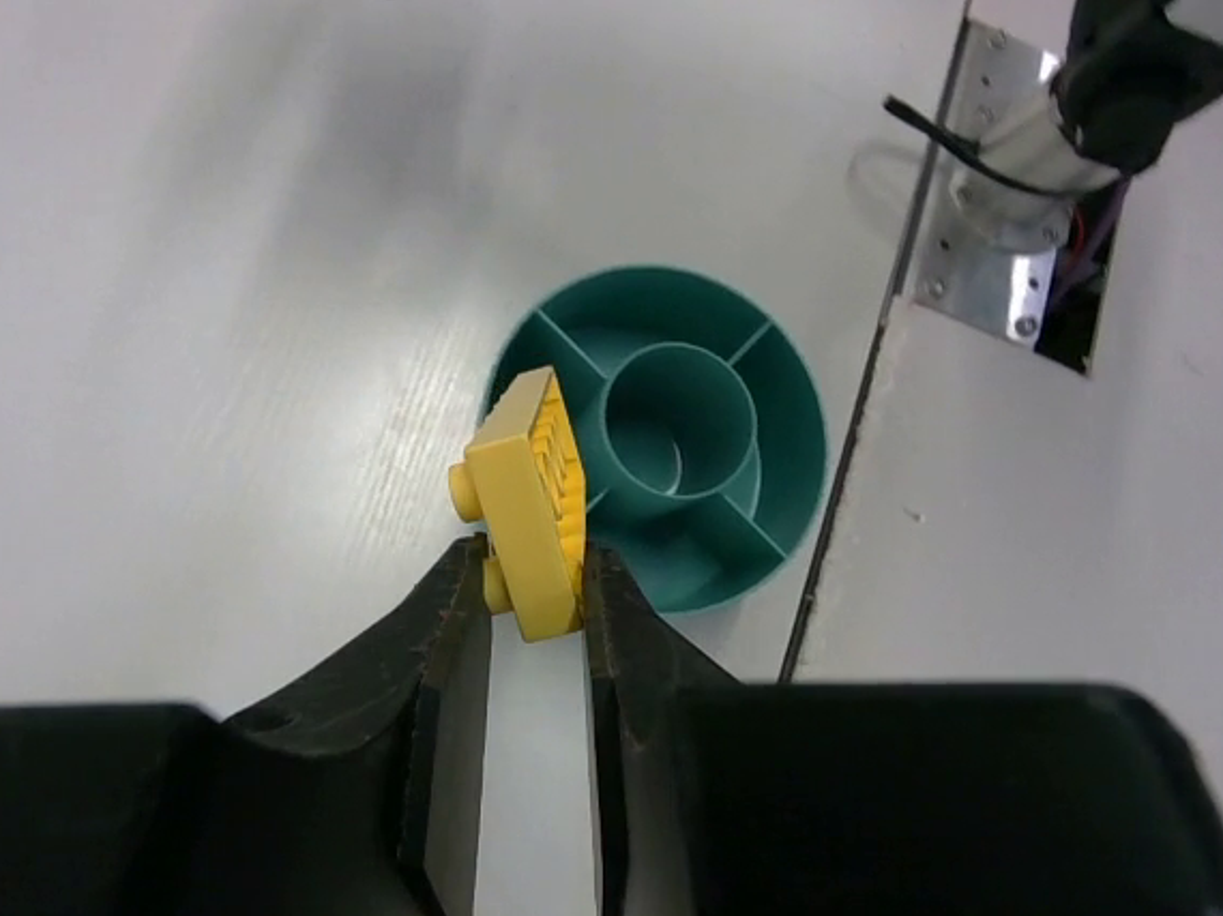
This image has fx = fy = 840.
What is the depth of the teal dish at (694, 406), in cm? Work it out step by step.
Physical size ~ 14.7 cm
Edge pixels: (574, 283), (781, 561)
Apparent size = sqrt((781 - 574)**2 + (561 - 283)**2) = 347 px
Depth = focal length * physical size / apparent size = 840 * 14.7 / 347 = 35.6 cm
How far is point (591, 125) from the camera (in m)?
0.471
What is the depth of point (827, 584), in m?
0.442
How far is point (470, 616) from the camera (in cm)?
11.1
